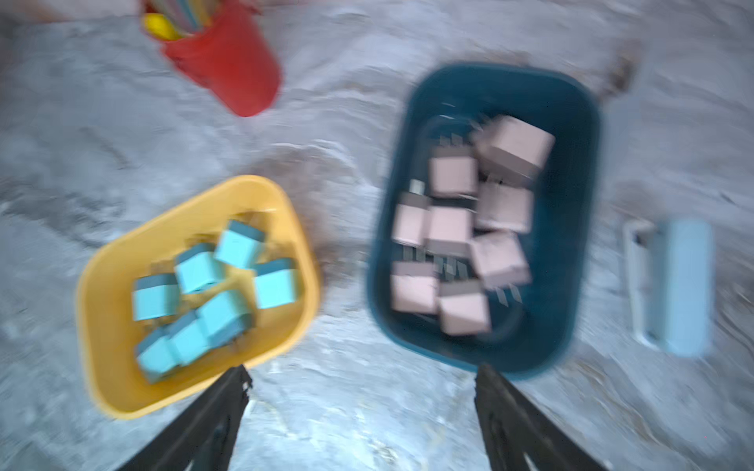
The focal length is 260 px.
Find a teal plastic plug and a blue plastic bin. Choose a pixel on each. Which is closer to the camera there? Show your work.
Teal plastic plug: at (239, 247), depth ≈ 29.3 cm
Blue plastic bin: at (464, 92), depth ≈ 26.4 cm
Compare the depths: 26.4 < 29.3
Closer to the camera: blue plastic bin
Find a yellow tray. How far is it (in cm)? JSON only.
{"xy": [124, 395], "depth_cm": 26.0}
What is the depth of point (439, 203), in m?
0.28
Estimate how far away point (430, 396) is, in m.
0.27
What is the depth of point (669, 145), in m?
0.26
